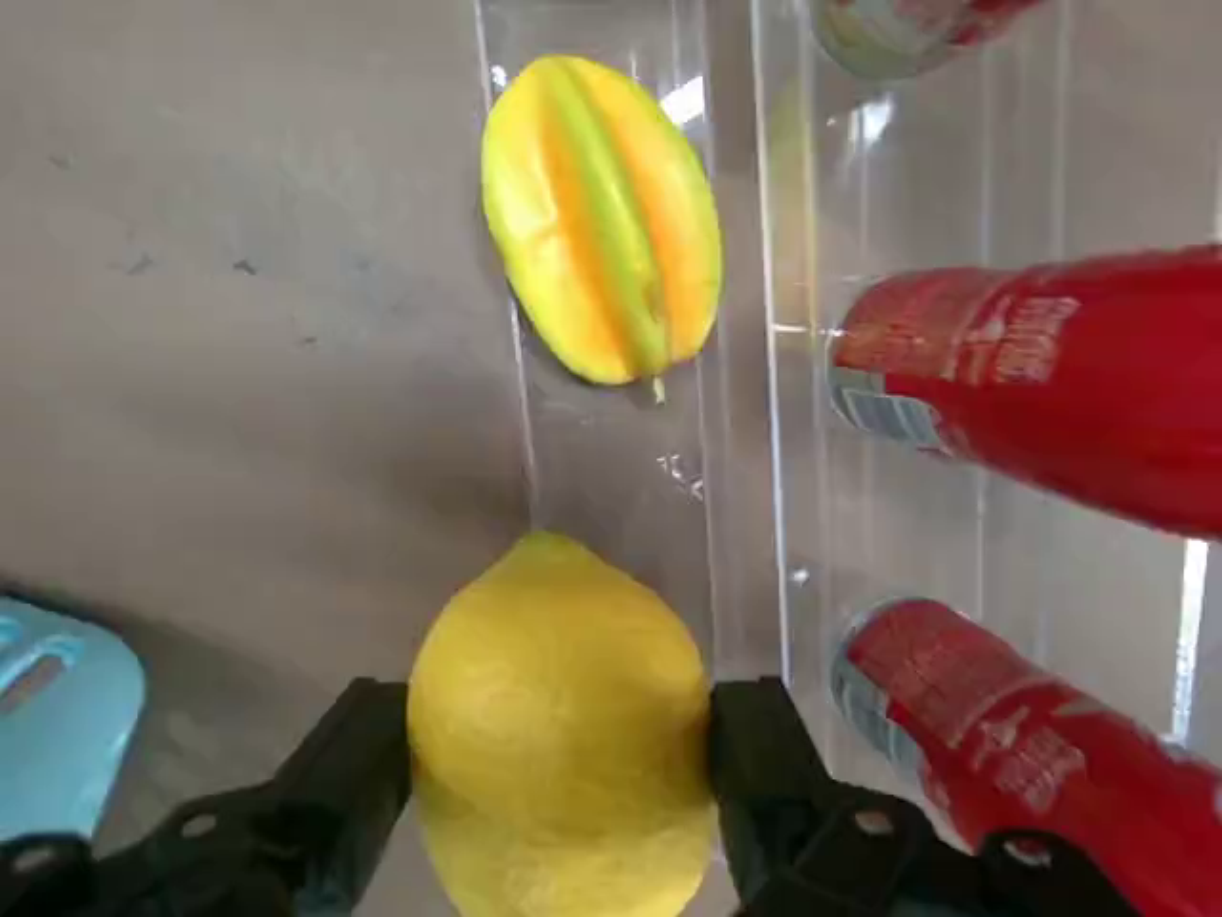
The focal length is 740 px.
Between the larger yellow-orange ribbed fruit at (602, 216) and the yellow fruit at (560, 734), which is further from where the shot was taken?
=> larger yellow-orange ribbed fruit
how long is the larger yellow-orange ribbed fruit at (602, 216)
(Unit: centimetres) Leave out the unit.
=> 10.2
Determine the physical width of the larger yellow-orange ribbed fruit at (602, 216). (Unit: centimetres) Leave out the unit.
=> 7.0
